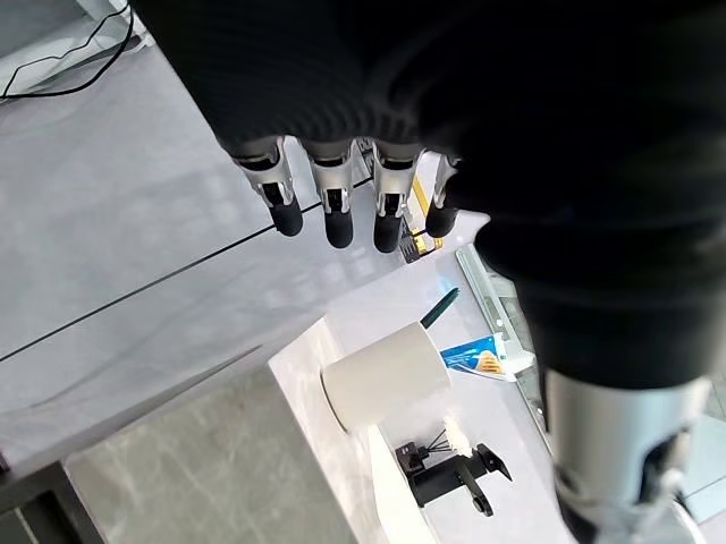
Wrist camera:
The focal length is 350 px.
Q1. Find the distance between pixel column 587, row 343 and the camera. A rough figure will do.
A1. 0.06 meters

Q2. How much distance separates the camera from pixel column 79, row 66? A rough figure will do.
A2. 0.62 meters

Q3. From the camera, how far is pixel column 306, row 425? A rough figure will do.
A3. 0.25 meters

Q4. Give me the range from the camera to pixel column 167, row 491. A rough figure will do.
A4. 0.23 meters

